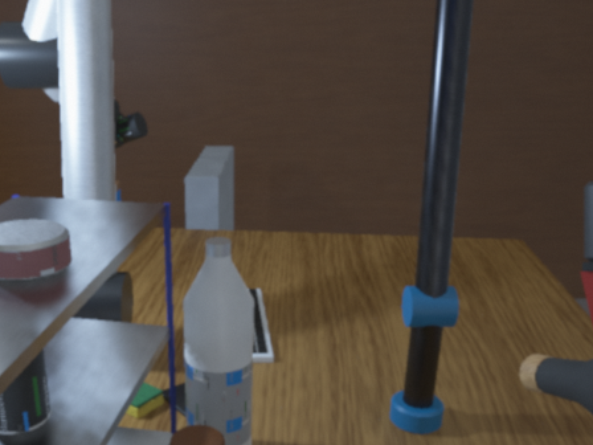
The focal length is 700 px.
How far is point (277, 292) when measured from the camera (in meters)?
1.49

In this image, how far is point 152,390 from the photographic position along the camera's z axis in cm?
103.6

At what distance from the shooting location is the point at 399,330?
1334 mm

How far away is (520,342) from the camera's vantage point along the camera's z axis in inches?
51.56

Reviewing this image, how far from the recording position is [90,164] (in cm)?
106.0

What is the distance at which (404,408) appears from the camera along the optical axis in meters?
1.01

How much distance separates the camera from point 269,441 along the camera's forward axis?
0.97 meters

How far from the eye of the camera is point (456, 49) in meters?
0.91

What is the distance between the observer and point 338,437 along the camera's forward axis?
987 mm
